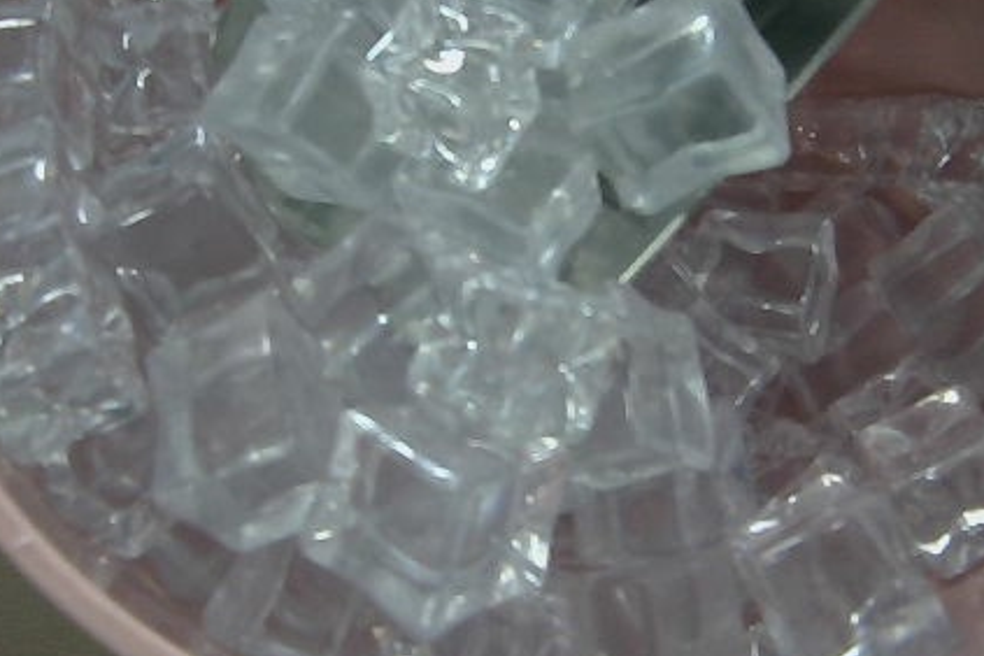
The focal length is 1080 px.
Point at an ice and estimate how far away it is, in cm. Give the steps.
Position in the image: (678, 87)
Edge pixels: (634, 12), (718, 180)
Apparent size = √((718 - 634)² + (180 - 12)²) = 188 px
Actual size ≈ 2.8 cm
Distance = focal length × actual size / apparent size = 1080 × 2.8 / 188 = 16.1 cm
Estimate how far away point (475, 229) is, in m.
0.145
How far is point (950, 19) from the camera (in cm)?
22.2
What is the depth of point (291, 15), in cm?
15.7
